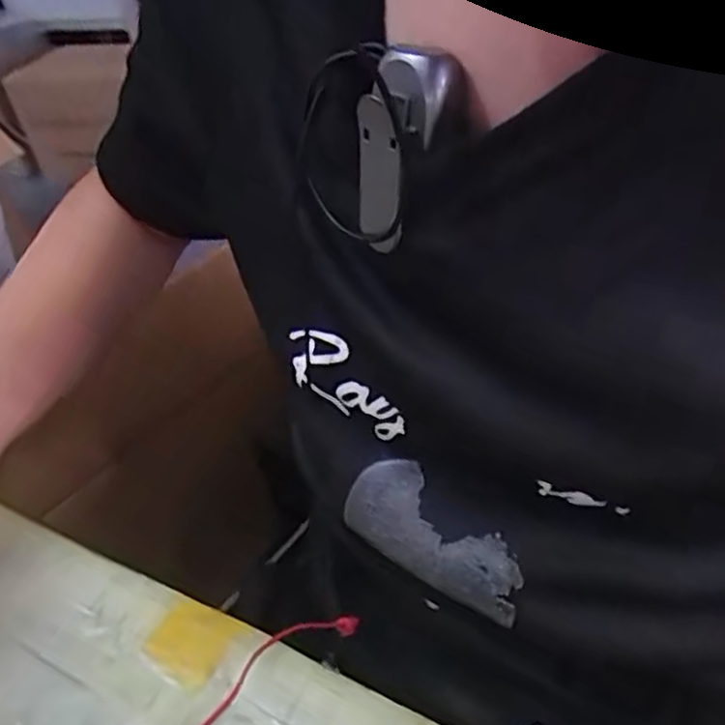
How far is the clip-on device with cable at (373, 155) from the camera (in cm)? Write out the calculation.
Edge pixels: (381, 44), (381, 253)
True size ≈ 6.2 cm
Size in the image = 253 - 44 = 209 px
Focal length ≈ 710 px
Distance = focal length × true size / size in the image = 710 × 6.2 / 209 = 21.1 cm
